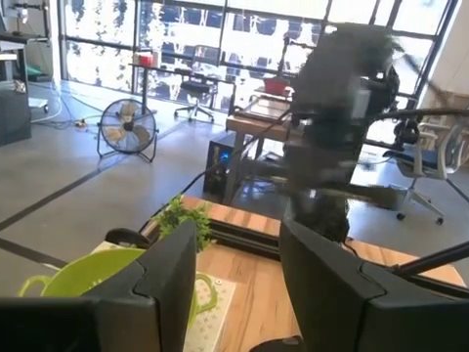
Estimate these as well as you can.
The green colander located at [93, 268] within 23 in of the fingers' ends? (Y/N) Y.
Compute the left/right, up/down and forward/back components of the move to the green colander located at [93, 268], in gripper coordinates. Left by 5.8 in, down by 6.4 in, forward by 8.1 in.
